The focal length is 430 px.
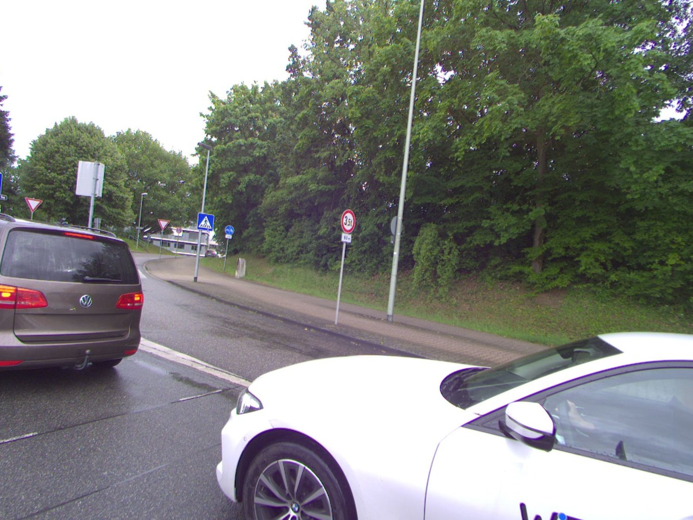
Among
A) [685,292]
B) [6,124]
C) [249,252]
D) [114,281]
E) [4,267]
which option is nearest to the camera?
[4,267]

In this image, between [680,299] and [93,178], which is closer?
[680,299]

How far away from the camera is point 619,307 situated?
1459 centimetres

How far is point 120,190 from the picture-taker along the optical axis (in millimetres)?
53643

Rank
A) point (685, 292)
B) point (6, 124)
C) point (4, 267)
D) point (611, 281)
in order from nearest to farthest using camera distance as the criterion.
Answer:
point (4, 267), point (685, 292), point (611, 281), point (6, 124)

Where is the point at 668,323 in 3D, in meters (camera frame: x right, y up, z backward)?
(9.72, -1.88, -13.52)

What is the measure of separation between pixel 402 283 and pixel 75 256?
15.7m

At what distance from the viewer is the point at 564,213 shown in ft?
51.0

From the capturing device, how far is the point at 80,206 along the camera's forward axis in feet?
166

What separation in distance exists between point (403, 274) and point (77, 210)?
46.7 m

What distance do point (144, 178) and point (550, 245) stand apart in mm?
72170

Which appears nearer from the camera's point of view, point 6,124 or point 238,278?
point 238,278

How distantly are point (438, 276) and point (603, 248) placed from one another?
6378 mm

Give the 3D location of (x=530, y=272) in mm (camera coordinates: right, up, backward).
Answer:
(6764, -458, -16221)

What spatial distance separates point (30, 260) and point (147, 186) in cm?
7347

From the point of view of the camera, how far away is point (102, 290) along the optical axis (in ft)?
13.9

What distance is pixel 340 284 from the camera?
21.0 metres

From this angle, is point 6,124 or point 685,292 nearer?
point 685,292

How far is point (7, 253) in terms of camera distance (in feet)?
12.1

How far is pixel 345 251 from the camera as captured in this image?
898 inches

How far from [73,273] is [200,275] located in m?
20.1

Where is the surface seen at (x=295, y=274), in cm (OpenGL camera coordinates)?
(-297, -77, -2453)

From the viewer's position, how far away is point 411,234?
20.4m
